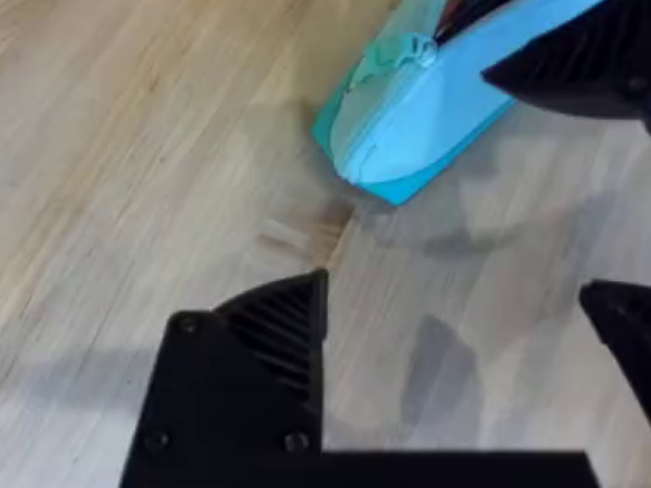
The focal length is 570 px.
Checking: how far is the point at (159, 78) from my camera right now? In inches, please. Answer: Close to 14.0 in.
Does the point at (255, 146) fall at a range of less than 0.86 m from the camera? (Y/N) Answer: Y
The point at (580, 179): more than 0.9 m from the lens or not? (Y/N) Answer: N
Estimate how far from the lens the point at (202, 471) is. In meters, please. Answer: About 0.115 m from the camera.
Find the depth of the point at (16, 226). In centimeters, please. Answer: Approximately 31.7 cm.
